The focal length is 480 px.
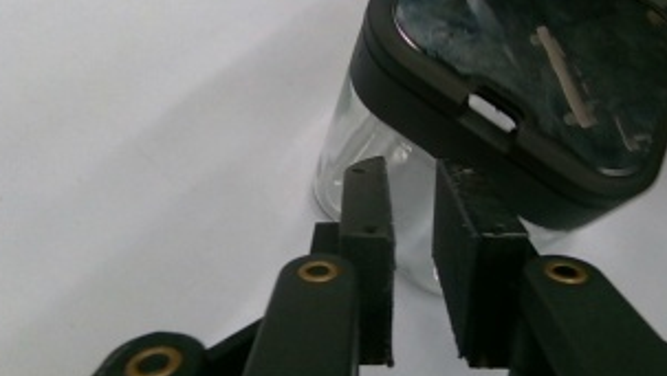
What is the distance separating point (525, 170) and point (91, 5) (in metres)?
0.18

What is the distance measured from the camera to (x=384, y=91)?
0.344 ft

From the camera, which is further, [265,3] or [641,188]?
[265,3]

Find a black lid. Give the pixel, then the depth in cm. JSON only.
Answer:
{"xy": [529, 60], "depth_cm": 10.5}

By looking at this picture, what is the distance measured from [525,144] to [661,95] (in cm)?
4.3

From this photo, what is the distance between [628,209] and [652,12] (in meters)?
0.10

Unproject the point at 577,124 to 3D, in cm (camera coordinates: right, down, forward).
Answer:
(5.2, -1.4, 9.9)

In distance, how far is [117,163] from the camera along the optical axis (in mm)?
168

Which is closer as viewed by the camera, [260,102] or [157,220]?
[157,220]

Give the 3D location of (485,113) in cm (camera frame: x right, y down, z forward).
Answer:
(3.2, -1.6, 9.9)

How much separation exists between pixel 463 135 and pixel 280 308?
56mm

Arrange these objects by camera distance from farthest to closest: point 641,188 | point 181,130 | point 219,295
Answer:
1. point 181,130
2. point 219,295
3. point 641,188

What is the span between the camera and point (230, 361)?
0.07 m

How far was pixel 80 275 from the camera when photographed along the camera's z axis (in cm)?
14.8

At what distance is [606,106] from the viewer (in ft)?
0.34

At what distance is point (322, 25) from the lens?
0.712ft

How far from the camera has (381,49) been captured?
0.332 ft

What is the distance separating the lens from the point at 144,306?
14.7 cm
